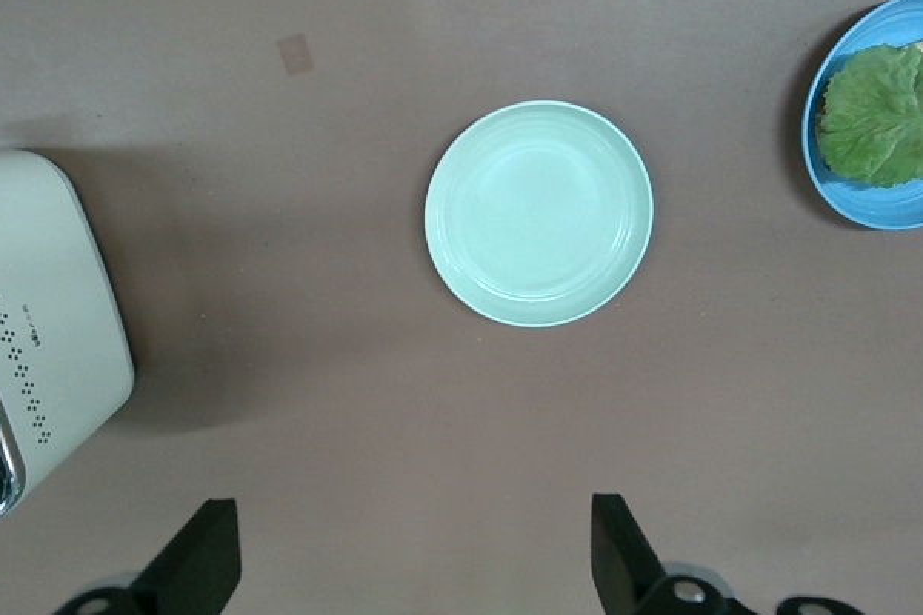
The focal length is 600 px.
In end-effector terms, how much left/right and up/down until the tool tip points at the mint-green plate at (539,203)? Reply in plain English. Needs 8.2 cm to the right and 10.0 cm up to point at the mint-green plate.
Give the along-axis distance from the fingertip plane to the mint-green plate. Reply in plain English. The mint-green plate is 37.6 cm ahead.
The toaster within 50 cm of the fingers' ends? True or false? true
